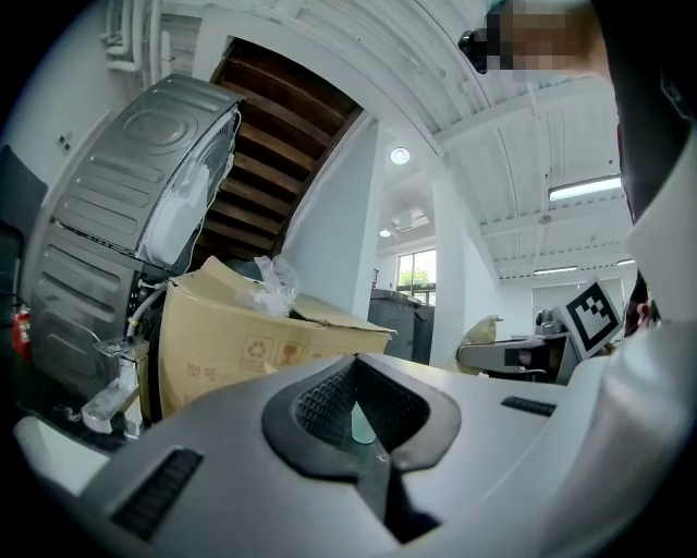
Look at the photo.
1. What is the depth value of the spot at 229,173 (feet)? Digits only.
4.0
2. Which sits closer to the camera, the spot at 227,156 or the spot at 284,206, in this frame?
spot at 227,156
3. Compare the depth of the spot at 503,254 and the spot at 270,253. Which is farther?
spot at 503,254
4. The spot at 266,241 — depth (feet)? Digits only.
6.0
